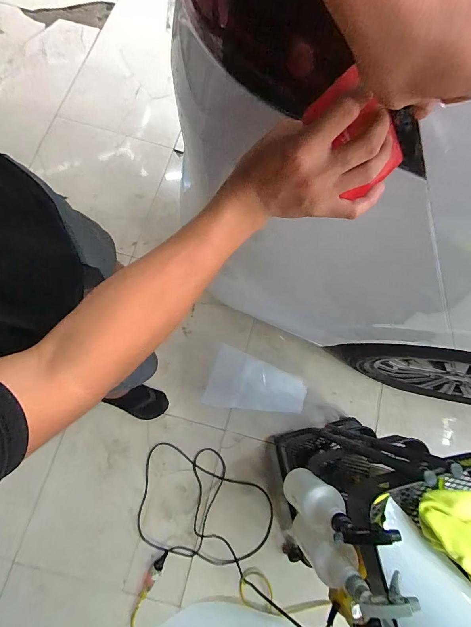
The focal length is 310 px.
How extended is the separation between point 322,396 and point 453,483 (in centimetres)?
66.4

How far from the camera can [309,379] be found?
51.16 inches

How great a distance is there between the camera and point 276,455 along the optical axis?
1204 mm

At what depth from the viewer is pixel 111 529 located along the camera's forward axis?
1.11 meters

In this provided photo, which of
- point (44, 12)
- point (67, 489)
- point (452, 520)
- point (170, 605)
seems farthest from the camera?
point (44, 12)

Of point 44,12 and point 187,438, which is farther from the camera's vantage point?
point 44,12

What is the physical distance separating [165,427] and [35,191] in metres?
1.01

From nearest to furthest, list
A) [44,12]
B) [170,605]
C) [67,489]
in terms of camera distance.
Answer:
[170,605]
[67,489]
[44,12]

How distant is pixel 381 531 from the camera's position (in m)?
0.49

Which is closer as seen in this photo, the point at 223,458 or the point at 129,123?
the point at 223,458

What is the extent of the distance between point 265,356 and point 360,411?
0.45m

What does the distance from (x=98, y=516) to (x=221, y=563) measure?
0.46 metres

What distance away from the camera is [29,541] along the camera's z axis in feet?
3.58

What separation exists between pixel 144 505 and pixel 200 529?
21.7cm

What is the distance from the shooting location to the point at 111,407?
123.4cm

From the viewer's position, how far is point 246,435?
122.1 centimetres

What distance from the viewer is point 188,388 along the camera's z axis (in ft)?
4.08

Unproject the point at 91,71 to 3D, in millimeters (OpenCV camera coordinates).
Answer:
(-740, -1247, 1602)

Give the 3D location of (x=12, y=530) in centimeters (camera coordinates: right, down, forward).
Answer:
(-77.8, 75.7, 108.9)

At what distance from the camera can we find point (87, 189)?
1.43 meters

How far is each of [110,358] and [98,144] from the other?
158.0cm

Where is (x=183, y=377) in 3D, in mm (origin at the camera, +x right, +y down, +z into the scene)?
(-209, 260, 1258)

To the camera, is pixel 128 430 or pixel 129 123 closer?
pixel 128 430
